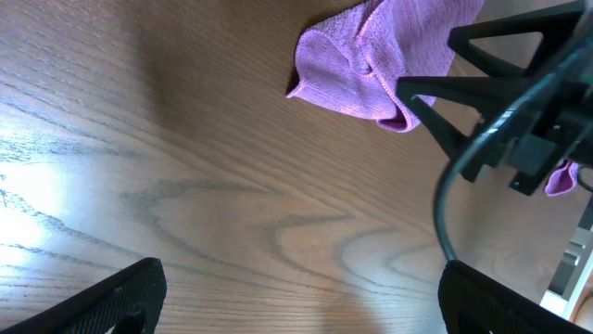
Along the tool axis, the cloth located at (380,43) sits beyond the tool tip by 22 cm.
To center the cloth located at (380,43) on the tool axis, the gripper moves 7 cm right and 5 cm up.
